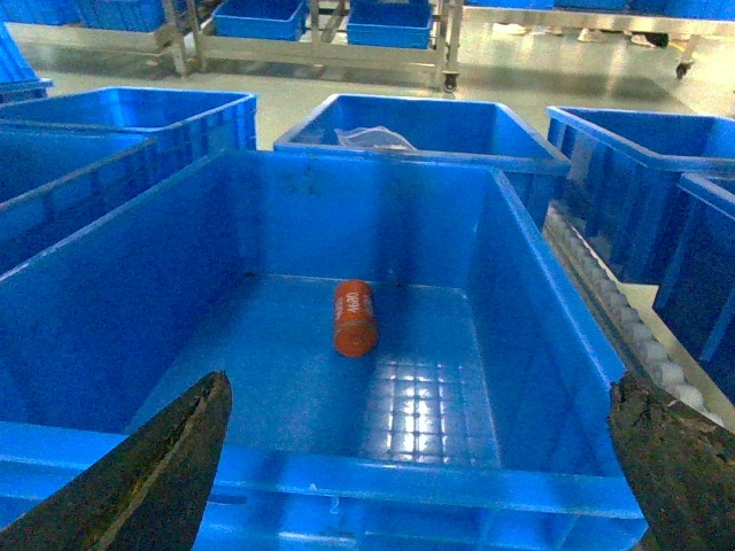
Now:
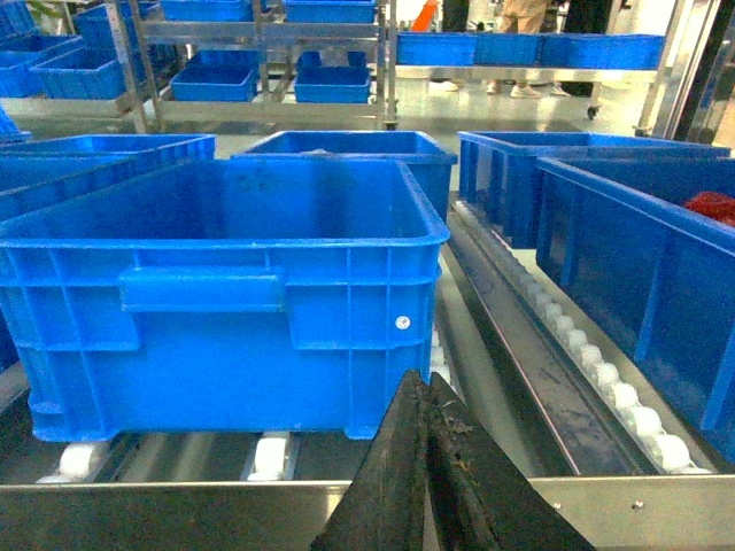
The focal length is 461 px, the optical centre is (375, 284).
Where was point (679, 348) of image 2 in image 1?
out of view
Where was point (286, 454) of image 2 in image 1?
out of view
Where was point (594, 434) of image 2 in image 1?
out of view
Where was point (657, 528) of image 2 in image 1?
out of view
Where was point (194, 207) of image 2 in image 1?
[226, 211]
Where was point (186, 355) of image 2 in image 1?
out of view
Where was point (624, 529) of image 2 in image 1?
out of view
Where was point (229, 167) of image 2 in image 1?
[270, 161]
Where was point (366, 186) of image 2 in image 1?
[447, 198]
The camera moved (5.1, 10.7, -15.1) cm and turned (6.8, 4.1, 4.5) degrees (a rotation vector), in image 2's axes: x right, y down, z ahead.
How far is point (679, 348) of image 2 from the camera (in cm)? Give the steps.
Match in image 1: out of view, so can't triangulate
Depth by eye ≈ 40.9 cm
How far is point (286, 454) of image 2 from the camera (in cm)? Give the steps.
Match in image 1: out of view, so can't triangulate
Depth by eye ≈ 36.4 cm
